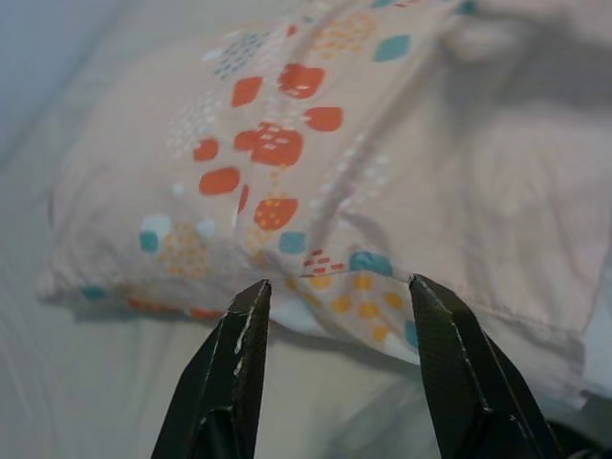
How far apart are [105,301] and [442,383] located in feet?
1.488

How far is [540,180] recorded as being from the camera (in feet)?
0.705

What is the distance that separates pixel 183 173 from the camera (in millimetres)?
342

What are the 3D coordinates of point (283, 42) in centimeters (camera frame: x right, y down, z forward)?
(-2.1, -16.4, 33.9)

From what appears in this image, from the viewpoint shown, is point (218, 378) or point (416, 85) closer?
point (218, 378)

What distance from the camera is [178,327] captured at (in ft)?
1.557

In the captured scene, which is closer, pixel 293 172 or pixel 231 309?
pixel 231 309

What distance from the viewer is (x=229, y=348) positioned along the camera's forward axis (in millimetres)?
81

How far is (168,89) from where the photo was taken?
1.318ft

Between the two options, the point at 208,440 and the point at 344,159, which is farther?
the point at 344,159

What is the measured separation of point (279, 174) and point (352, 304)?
0.110m

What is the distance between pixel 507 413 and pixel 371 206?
0.197 meters

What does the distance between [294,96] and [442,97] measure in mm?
112

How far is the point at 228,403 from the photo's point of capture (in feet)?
0.228

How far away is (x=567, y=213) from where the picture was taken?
20.2cm

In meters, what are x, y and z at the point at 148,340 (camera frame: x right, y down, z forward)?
(-0.202, 0.141, 0.493)

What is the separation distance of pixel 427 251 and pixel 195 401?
192 millimetres

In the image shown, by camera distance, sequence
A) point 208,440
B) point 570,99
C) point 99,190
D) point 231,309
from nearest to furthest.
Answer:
point 208,440
point 231,309
point 570,99
point 99,190

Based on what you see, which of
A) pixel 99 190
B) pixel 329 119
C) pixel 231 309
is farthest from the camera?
pixel 99 190

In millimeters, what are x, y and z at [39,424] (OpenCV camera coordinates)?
(-378, 273, 547)

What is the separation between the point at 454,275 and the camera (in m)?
0.232

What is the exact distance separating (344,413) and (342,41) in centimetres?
32.0

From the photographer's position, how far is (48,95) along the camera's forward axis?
2.688 feet
